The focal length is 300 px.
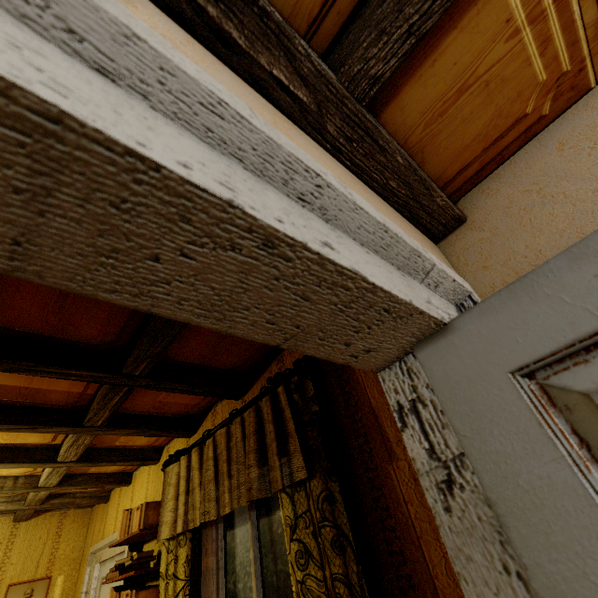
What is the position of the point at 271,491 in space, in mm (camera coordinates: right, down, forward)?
(-140, 981, 1520)

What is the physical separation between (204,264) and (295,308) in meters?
0.17

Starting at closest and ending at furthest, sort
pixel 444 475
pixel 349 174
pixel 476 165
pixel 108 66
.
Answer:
1. pixel 108 66
2. pixel 444 475
3. pixel 349 174
4. pixel 476 165

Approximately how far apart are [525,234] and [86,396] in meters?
2.75

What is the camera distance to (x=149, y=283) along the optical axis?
1.32 ft

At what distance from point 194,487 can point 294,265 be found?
221 centimetres

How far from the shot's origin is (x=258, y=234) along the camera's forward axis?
1.23 ft

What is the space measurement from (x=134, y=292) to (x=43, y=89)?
0.76 feet

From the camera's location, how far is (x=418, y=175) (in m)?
1.14

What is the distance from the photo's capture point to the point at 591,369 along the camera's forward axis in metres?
0.47

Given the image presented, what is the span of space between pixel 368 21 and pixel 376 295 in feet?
2.55

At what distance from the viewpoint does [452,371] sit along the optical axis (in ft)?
2.00

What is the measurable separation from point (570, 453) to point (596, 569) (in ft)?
0.45

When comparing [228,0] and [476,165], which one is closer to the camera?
[228,0]

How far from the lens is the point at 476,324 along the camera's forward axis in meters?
0.60

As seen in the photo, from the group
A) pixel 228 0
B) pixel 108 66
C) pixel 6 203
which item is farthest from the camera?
pixel 228 0

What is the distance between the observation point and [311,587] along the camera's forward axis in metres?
1.22

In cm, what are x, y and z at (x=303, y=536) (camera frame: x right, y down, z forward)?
(2, 105, 132)

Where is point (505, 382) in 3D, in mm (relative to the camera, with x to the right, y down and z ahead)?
(371, 150, 536)

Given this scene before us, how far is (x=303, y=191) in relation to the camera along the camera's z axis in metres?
0.47

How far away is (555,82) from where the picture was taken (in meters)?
1.10

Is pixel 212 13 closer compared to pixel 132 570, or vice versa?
pixel 212 13

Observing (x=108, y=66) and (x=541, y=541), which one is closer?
(x=108, y=66)
